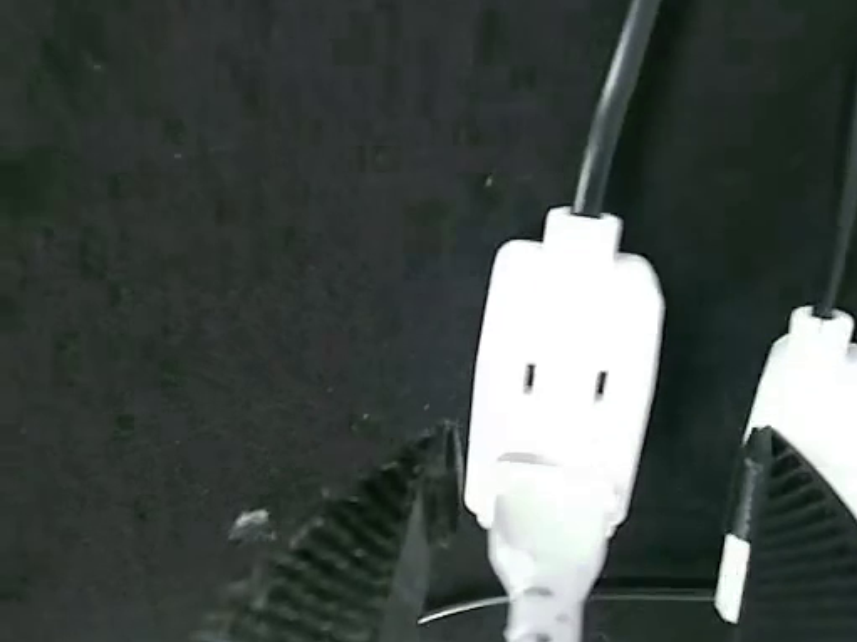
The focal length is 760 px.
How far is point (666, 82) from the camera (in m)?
0.12
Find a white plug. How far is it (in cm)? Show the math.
Pixel: (567, 352)
Endpoints: (470, 443), (636, 469)
Size in pixels = √((636 − 470)² + (469 − 443)²) = 168 px
Physical size ≈ 2.8 cm
Distance = focal length × physical size / size in pixels = 760 × 2.8 / 168 = 12.7 cm
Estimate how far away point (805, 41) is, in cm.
11.7
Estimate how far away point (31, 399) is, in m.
0.15
